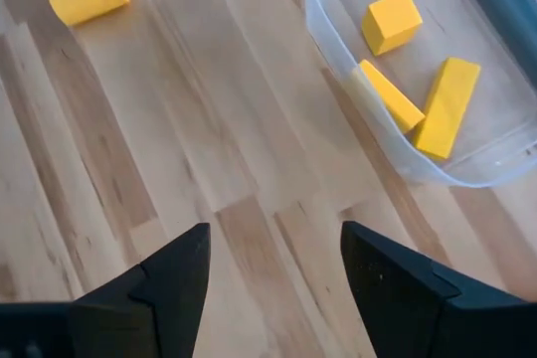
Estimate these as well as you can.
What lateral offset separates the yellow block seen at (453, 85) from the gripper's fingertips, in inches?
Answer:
Right: 6 in
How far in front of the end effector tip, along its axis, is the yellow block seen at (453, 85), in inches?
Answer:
6 in
